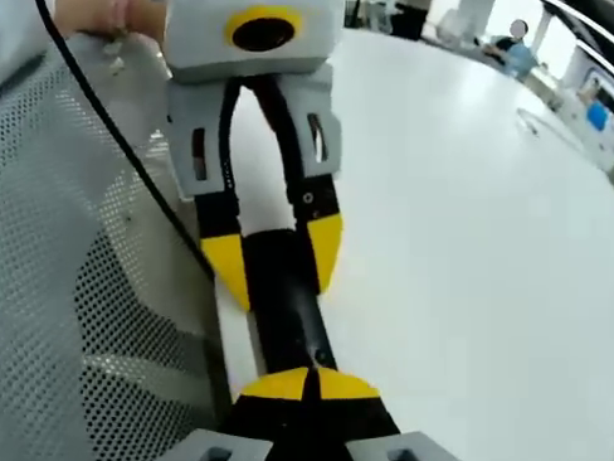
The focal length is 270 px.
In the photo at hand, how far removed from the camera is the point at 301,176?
0.434ft

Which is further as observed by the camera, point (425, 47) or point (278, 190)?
point (425, 47)

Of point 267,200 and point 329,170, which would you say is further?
point 267,200

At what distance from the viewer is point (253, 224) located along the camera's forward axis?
18.8cm

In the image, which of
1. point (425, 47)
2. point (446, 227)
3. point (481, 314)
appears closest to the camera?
point (481, 314)

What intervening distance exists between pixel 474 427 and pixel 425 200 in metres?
0.190

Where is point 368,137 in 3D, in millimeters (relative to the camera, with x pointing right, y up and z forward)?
(64, 98, 264)

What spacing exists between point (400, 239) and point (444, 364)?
0.319ft

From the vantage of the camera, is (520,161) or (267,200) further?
(520,161)

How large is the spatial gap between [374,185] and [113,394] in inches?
10.01

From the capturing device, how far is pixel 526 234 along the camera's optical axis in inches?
8.49

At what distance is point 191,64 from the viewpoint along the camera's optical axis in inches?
3.29

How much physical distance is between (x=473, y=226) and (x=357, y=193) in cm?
11.4

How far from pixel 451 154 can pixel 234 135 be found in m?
0.241

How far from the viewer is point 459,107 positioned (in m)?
0.362

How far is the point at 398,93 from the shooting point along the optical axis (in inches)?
13.58

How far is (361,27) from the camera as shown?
1739mm

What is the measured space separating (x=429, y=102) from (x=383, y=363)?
375mm

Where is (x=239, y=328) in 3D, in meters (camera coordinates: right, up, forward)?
(-0.039, -0.056, 0.144)

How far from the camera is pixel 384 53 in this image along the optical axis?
18.76 inches

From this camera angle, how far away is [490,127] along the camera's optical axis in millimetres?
343

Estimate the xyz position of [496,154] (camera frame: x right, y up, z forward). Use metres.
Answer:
(0.266, 0.110, 0.296)

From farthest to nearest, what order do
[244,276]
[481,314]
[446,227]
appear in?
[446,227] > [481,314] > [244,276]
